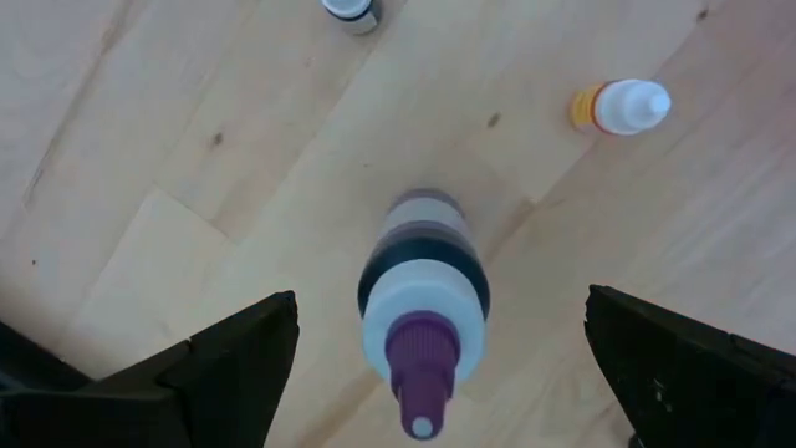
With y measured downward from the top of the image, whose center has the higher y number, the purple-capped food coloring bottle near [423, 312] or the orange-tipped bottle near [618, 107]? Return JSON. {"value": "the purple-capped food coloring bottle"}
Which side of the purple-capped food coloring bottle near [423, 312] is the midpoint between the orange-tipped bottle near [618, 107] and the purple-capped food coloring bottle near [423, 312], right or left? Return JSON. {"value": "right"}
